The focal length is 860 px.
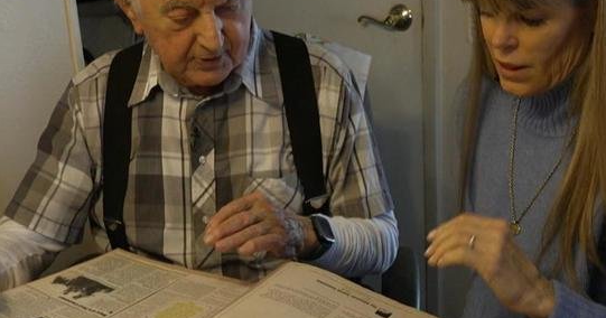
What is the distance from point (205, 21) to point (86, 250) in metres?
0.68

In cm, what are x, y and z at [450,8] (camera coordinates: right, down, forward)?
(37, -37, 212)

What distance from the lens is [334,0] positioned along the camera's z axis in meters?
2.32

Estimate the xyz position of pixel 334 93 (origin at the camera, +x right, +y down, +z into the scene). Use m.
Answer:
(0.05, -0.11, 1.48)

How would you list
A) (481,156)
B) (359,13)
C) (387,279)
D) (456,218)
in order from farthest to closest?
(359,13) → (387,279) → (481,156) → (456,218)

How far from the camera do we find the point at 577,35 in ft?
3.56

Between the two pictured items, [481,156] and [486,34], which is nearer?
[486,34]

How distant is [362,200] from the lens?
1471mm

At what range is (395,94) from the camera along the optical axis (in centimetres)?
228

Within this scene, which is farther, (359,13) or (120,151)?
(359,13)

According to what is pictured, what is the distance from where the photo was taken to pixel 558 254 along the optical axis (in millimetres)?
1116

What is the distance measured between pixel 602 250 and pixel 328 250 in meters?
0.43

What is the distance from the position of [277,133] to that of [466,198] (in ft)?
1.12

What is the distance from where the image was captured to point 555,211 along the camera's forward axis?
3.65ft

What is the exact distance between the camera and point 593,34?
1078 millimetres

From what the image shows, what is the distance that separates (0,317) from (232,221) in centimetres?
32

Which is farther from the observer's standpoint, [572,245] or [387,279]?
[387,279]

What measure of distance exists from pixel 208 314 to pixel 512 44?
52cm

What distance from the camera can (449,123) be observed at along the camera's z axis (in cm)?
224

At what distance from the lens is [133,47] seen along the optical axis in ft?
5.08

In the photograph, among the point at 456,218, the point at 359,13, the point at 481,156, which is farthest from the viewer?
the point at 359,13

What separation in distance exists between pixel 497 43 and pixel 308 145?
449mm

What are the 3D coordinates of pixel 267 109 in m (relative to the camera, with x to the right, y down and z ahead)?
(-0.06, -0.09, 1.49)
